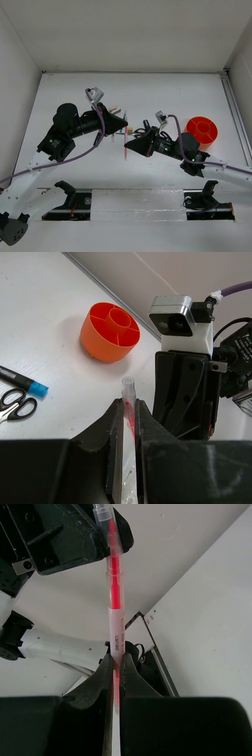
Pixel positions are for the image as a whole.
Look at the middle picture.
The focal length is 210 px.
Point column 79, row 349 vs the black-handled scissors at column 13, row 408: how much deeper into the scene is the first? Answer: 155 millimetres.
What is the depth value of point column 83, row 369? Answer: It's about 536 millimetres away.
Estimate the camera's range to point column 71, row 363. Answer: 529 millimetres or so.
